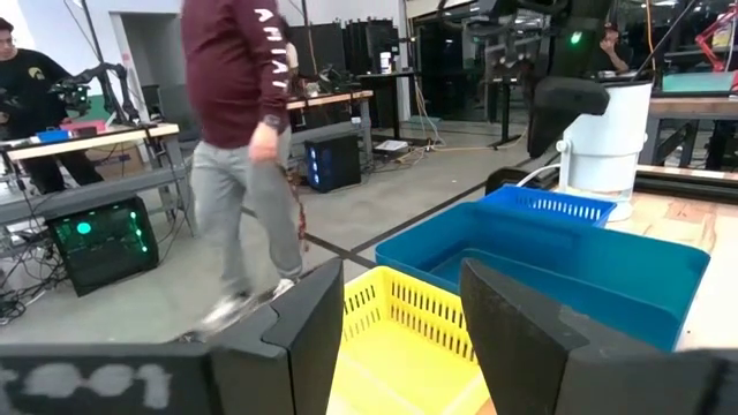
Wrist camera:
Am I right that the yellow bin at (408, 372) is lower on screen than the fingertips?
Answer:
Yes.
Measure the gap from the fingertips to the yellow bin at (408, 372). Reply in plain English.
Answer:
The distance separating the yellow bin at (408, 372) from the fingertips is 22.2 centimetres.
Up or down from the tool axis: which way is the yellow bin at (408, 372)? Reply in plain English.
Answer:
To aim directly at the yellow bin at (408, 372), the end effector must shift, in its own frame, down.
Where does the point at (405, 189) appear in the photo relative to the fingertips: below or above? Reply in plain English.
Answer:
The point at (405, 189) appears above the fingertips in the photo.
